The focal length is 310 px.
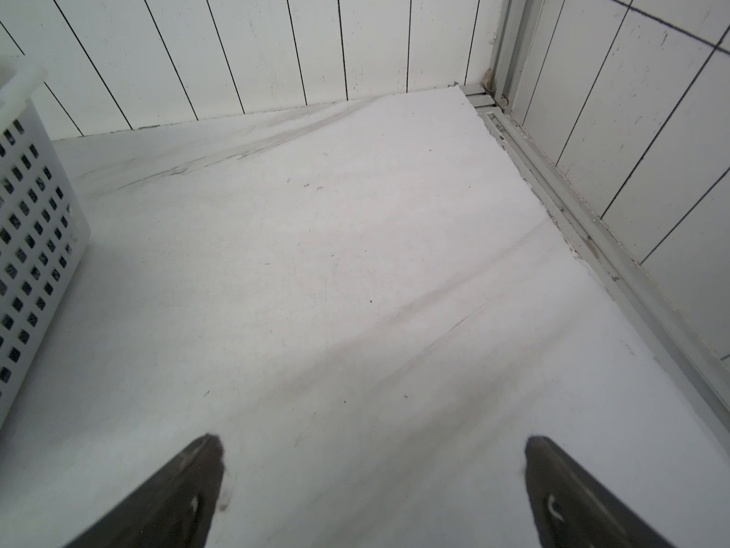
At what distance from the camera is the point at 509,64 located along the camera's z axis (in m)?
0.371

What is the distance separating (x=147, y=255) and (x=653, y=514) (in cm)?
33.1

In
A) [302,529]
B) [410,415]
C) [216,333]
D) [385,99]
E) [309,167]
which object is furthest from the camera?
[385,99]

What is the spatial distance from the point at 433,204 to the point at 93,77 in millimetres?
406

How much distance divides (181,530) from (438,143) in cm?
31.6

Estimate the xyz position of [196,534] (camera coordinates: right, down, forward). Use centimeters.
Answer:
(-4.4, 6.3, 8.3)

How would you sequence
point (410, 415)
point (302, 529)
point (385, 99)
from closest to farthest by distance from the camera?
point (302, 529) < point (410, 415) < point (385, 99)

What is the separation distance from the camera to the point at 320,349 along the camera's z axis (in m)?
0.188

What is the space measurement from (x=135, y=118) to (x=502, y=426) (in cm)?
49.4

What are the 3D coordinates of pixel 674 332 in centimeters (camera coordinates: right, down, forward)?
(21.6, 3.8, 21.1)

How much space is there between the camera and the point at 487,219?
24.4 cm

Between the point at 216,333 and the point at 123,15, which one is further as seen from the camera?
the point at 123,15

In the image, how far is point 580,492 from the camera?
7.1 centimetres

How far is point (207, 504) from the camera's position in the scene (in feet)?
0.287

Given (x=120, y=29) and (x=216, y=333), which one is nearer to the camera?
(x=216, y=333)

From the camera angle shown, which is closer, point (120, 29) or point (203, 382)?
point (203, 382)

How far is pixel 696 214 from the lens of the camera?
8.46 inches

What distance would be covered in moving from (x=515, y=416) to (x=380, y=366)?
74 mm

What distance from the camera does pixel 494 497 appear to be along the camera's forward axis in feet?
0.463

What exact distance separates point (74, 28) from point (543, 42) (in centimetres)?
49.4

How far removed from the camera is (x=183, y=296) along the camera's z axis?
217 millimetres

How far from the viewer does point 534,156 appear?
13.13 inches

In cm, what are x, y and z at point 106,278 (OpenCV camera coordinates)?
(-18.4, 0.3, 23.1)
